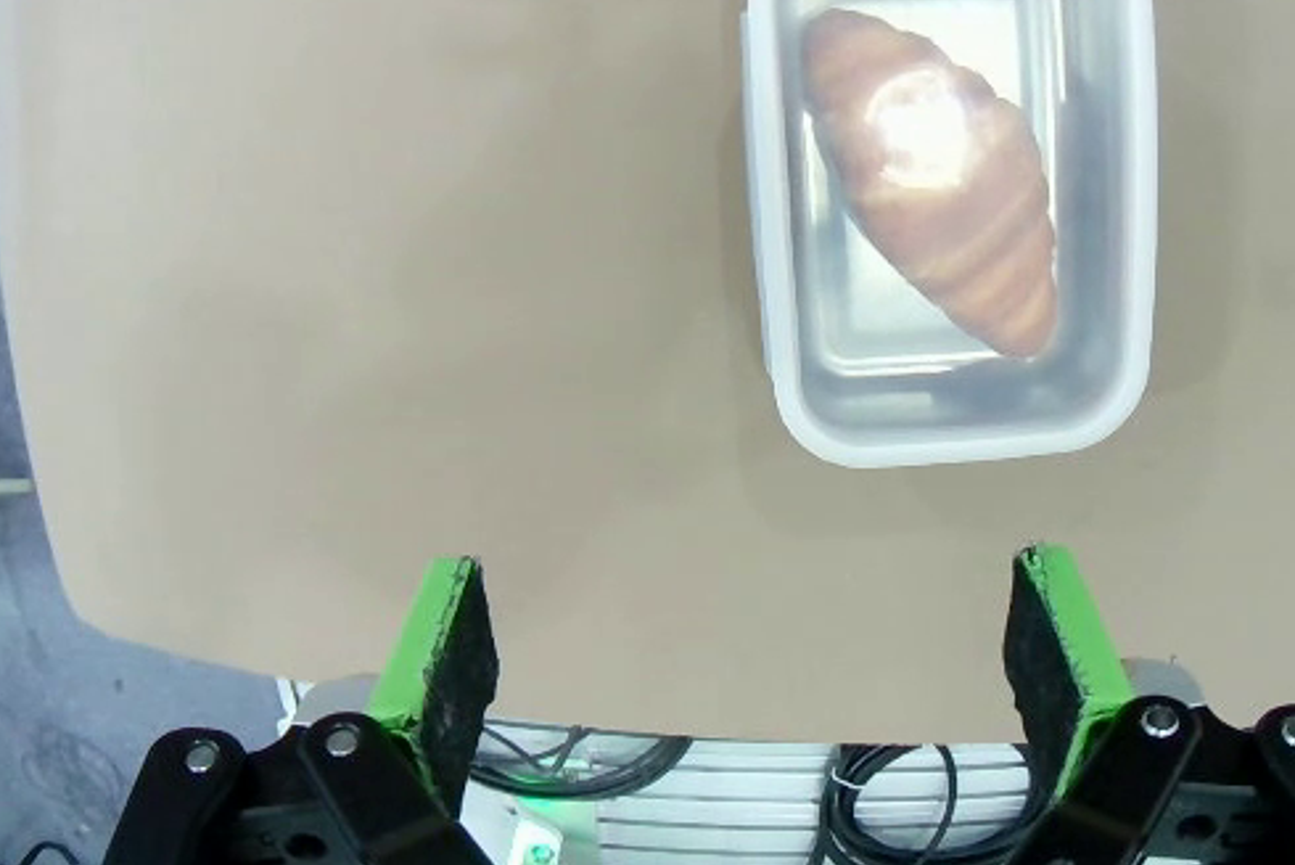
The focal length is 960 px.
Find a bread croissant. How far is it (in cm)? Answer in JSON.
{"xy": [934, 154], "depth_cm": 31.0}
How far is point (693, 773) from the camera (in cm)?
59.9
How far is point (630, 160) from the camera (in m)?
0.36
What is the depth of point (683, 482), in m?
0.40
